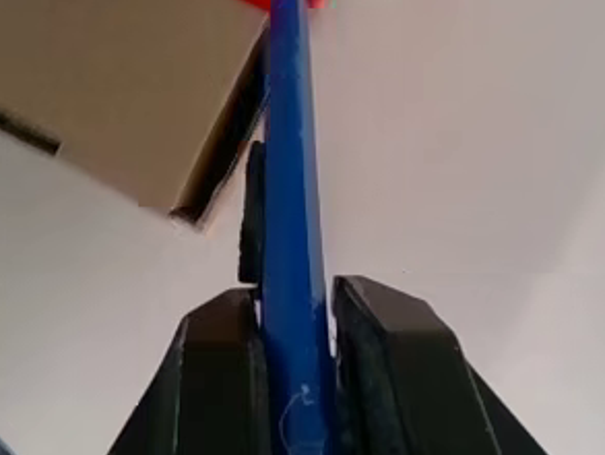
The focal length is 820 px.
- How far does the surface at (564, 253) lie from the point of view of this shot? Tell me briefly.
- The camera is 21.8 centimeters from the surface at (564, 253).
- What's the distance to the surface at (438, 387) from the camera position? Tell me briefly.
- The depth is 7.1 centimeters.
- Measure the straight-line distance from the surface at (461, 398) to the surface at (294, 288). Tell me briefly.
- Around 2.3 centimeters, point to point.
- Using depth, how far is the surface at (230, 443) from the surface at (292, 302)? Tell me briefly.
- roughly 2.3 centimeters
- Camera-to-surface at (461, 398) range? Tell me briefly.
- Roughly 7.1 centimeters from the viewpoint.
- Please compute the straight-line distance between the surface at (438, 387) and the surface at (564, 253). Tell me briefly.
- They're about 15.7 centimeters apart.
- Give me the range from the camera to the surface at (230, 443). Tell me briefly.
- Looks like 6.5 centimeters.
- The surface at (292, 302) closer than 4.6 centimeters to the lens? Reply YES or NO.
- NO.
